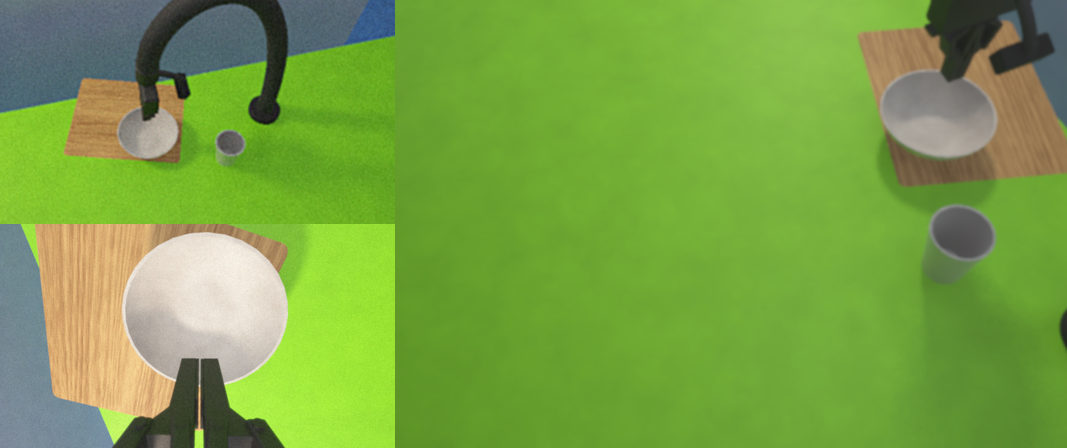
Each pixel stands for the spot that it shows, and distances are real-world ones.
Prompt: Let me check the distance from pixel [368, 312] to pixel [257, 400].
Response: Around 17.5 centimetres, point to point.

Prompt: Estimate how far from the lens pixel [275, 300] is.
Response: It's about 17.4 centimetres away.

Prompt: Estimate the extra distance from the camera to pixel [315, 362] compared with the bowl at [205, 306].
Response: 3.2 centimetres.

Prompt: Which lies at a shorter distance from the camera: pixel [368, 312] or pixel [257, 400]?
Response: Pixel [368, 312].

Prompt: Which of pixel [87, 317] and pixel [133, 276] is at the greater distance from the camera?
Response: I'd go with pixel [87, 317].

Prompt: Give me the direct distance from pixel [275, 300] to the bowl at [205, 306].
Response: They're about 7.4 centimetres apart.

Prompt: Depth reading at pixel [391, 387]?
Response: Approximately 25.7 centimetres.

